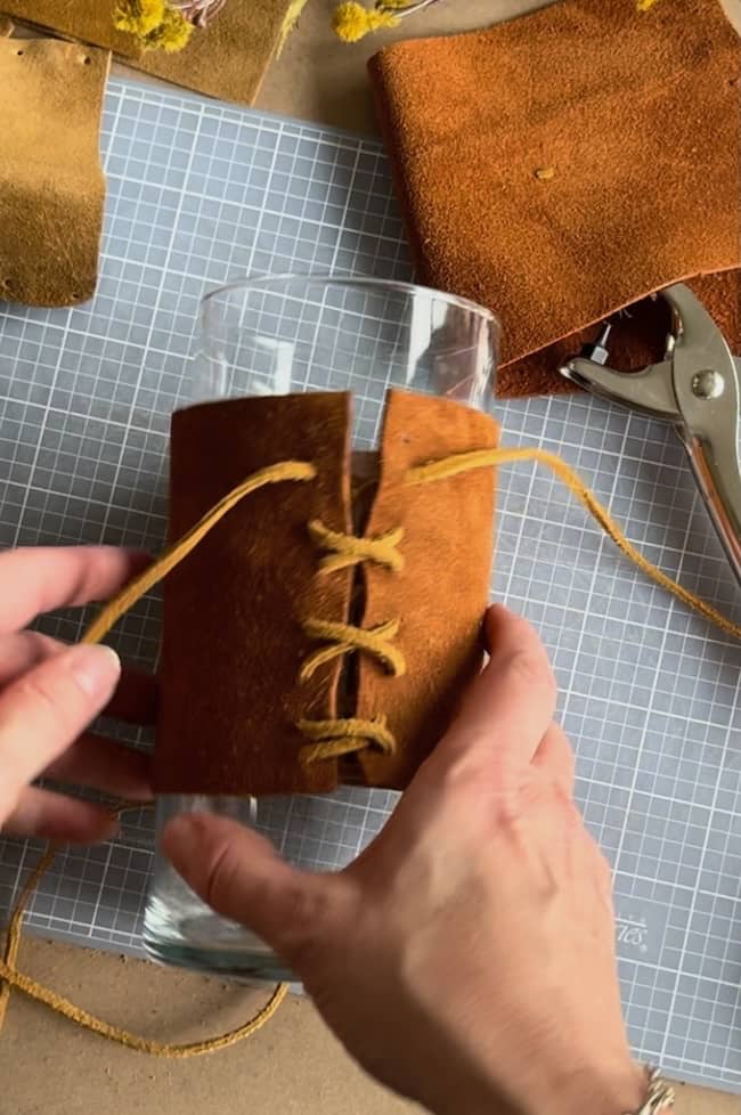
Q: Ranking the brown suede leather sleeve seen at [250, 597] and the spot at pixel [678, 351] by distance from the camera, which comes out farther?
A: The spot at pixel [678, 351]
Q: Ranking the spot at pixel [364, 331] and the spot at pixel [179, 146] by distance from the camera, which comes out farther?
A: The spot at pixel [179, 146]
Q: Ranking the spot at pixel [481, 213] and the glass rim by distance from the camera, which comes out farther?
A: The spot at pixel [481, 213]
Q: Estimate the distance that separates the spot at pixel [678, 351] and the clear glass tumbler seen at [309, 361].
A: 13.5 centimetres
Q: How far back from the lens is the clear glass tumbler?
A: 49.0 centimetres
